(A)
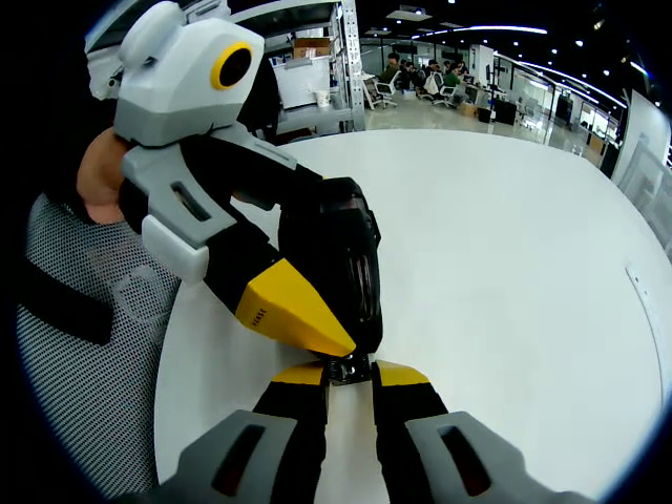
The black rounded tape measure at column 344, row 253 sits 0.093 meters from the camera.
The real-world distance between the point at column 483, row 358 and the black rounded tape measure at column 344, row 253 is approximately 0.116 meters.
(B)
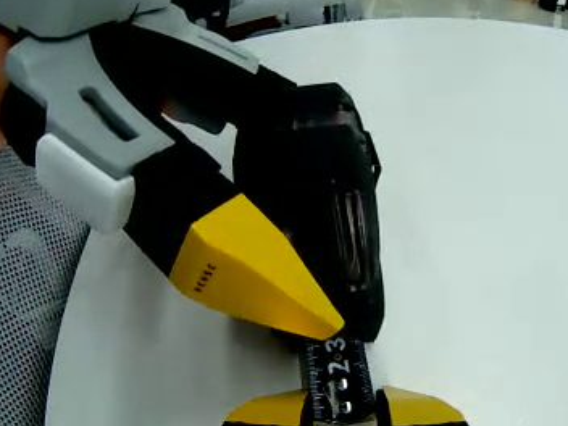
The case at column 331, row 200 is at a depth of 0.101 meters.
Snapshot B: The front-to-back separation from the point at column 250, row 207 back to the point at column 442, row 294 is 0.046 meters.
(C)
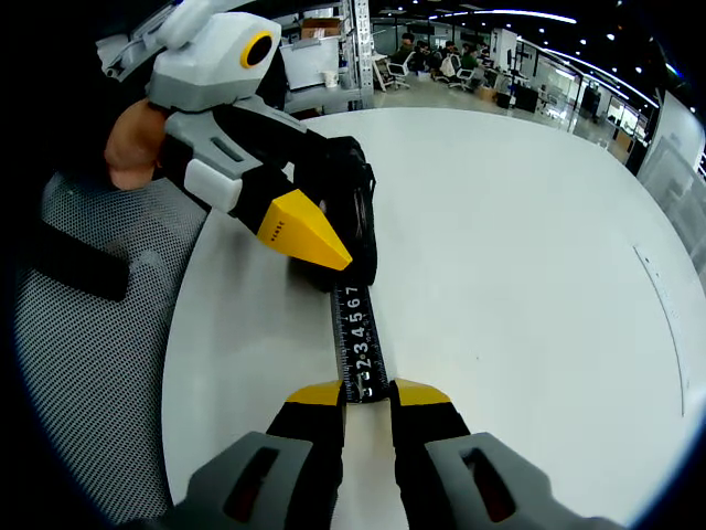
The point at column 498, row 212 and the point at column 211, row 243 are 0.297 meters apart.
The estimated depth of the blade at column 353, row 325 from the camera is 0.131 meters.
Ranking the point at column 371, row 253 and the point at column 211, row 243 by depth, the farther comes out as the point at column 211, row 243.
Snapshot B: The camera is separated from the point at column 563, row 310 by 0.116 meters.
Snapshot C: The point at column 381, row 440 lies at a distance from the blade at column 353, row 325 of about 0.070 meters.
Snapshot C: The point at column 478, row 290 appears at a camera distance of 0.156 meters.
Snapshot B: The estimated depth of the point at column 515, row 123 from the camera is 0.210 meters.
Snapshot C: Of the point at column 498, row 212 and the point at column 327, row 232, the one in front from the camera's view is the point at column 327, row 232.
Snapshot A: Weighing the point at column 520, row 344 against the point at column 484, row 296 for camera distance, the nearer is the point at column 520, row 344.
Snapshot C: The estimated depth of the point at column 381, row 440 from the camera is 0.106 meters.
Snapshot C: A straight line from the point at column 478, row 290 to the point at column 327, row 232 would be 0.115 meters long.
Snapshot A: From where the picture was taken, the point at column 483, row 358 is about 0.115 meters away.
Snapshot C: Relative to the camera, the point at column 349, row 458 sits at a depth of 0.101 meters.
